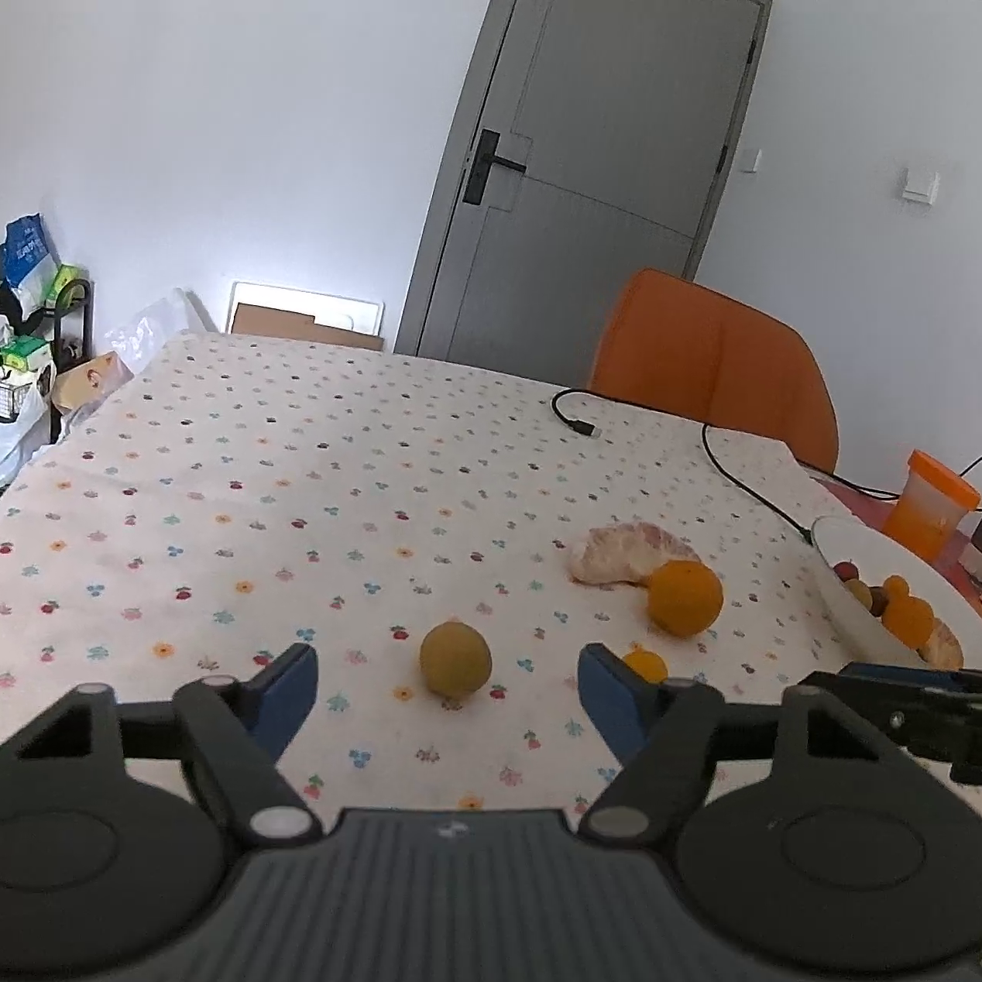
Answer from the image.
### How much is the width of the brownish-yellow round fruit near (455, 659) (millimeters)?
28

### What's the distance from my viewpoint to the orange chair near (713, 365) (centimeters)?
80.6

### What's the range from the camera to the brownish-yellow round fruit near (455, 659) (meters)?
0.199

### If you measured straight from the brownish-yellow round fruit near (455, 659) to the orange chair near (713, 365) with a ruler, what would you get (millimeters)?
782

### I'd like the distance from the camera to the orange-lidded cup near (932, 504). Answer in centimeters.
45.4

